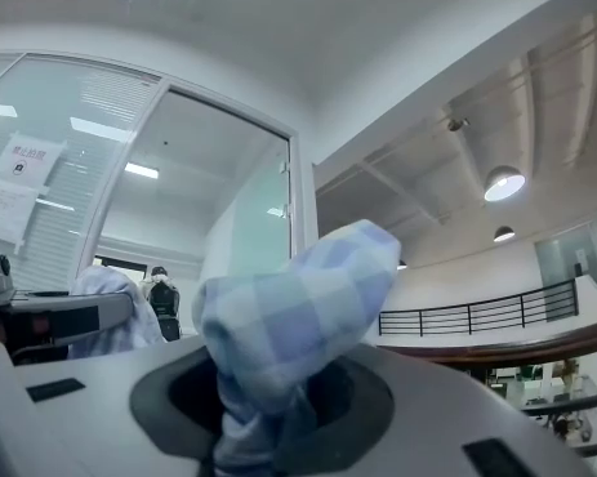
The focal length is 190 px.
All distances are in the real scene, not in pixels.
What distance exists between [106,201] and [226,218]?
2110mm

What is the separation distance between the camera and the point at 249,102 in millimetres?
1104

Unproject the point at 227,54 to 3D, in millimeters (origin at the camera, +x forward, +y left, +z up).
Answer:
(1143, 529, 1499)

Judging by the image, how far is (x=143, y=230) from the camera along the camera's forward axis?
2.71 m

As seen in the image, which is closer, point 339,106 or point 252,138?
point 339,106

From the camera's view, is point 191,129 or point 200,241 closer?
point 191,129

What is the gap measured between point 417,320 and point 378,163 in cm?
500.2

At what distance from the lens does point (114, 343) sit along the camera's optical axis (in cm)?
11.1

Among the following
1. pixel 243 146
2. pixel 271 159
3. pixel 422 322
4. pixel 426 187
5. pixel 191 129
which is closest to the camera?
pixel 271 159

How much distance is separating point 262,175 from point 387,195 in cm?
339.0

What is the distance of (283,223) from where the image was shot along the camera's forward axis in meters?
1.14

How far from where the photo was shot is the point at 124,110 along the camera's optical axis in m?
0.61

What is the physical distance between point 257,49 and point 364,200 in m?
3.50

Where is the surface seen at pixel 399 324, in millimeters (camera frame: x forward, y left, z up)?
(5812, -3284, -2753)

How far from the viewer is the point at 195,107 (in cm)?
186.3

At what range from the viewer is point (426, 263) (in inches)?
211.26

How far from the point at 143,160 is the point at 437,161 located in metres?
5.05

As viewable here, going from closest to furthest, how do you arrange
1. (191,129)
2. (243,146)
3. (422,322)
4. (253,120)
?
(253,120) < (191,129) < (243,146) < (422,322)

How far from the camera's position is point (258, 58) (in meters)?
1.38

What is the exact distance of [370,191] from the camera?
3907 millimetres

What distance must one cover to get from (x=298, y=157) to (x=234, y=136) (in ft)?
5.43

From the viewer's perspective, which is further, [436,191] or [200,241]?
[436,191]

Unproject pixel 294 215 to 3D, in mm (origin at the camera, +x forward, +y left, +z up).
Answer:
(1072, 20, 124)
